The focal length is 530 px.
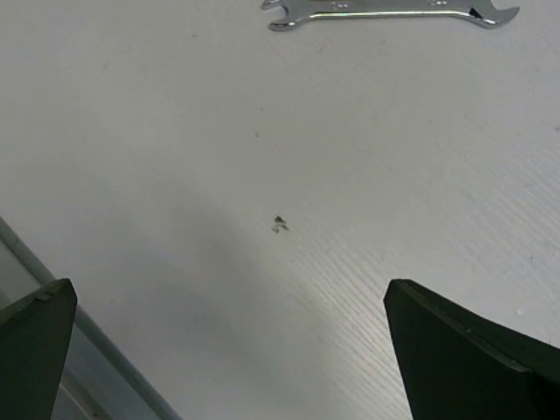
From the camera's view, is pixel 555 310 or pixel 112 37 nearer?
pixel 555 310

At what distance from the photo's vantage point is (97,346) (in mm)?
295

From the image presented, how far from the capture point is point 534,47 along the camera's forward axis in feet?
1.062

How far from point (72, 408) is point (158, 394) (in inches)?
2.17

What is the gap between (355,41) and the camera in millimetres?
323

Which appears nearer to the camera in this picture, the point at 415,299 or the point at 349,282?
the point at 415,299

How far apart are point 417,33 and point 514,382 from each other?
27.8 centimetres

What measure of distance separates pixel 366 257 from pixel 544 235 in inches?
3.91

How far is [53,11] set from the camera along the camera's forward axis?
1.069ft

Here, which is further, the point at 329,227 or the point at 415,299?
the point at 329,227

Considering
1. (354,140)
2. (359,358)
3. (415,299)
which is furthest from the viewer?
(354,140)

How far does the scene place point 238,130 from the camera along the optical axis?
312mm

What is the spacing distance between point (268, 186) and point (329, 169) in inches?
1.45

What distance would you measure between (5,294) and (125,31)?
18.0 cm

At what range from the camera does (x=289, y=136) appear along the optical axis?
311 millimetres

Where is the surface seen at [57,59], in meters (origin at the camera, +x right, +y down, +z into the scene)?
(-0.141, -0.096, 0.320)

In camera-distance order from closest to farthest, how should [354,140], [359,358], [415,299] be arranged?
[415,299], [359,358], [354,140]

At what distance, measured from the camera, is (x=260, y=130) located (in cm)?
31.2

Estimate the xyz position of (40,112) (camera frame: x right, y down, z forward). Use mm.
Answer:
(-149, -61, 313)

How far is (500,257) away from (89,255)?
0.233 m

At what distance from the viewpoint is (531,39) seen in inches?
12.78

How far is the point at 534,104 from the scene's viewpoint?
31.7 cm

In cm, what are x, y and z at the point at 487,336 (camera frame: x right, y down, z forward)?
(3.9, 2.4, 10.2)
